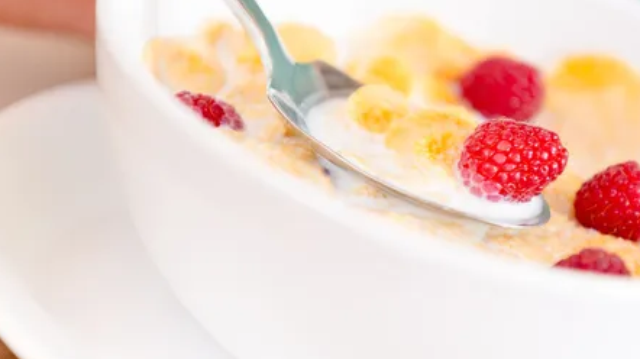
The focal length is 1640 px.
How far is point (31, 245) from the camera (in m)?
0.324
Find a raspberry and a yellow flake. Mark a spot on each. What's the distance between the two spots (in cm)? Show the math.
Raspberry: pixel (510, 161), depth: about 32.0 cm
Yellow flake: pixel (422, 45), depth: about 38.2 cm
Offset across the image: about 3.2 cm
Depth offset = 38.2 - 32.0 = 6.2 cm
Straight-line distance = sqrt(offset across the image^2 + depth offset^2) = sqrt(3.2^2 + 6.2^2) = 7.0 cm
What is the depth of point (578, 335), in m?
0.265
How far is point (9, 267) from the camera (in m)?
0.311
